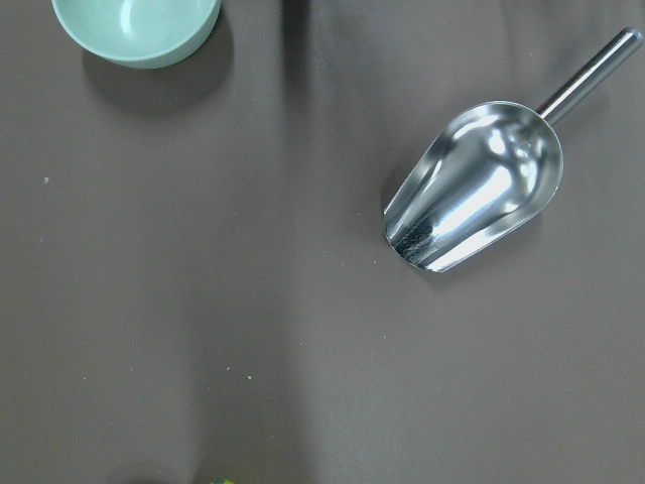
Question: Are the camera and the point at (138, 278) less than 0.91 m apart? True or false?
Answer: true

Question: camera to the point at (571, 93) distance pls
Tell me briefly.
Answer: 0.355 m or so.

Question: Let me know the depth of the point at (54, 282). Tell me briefly.
Answer: Maybe 0.401 m.

Question: Please tell me the depth of the point at (397, 295) as seen from the camera. Tell me briefly.
Answer: Somewhere near 0.391 m.

Question: I'd like the distance from the camera to the point at (285, 261). Answer in a sentence.
Answer: The camera is 0.396 m from the point at (285, 261).

Question: In this picture, how far from the camera is the point at (571, 323)? Answer in a sentence.
Answer: The depth is 0.384 m.

Question: What's the range from the camera to the point at (516, 130)? Answer in a sentence.
Answer: I'd estimate 0.365 m.

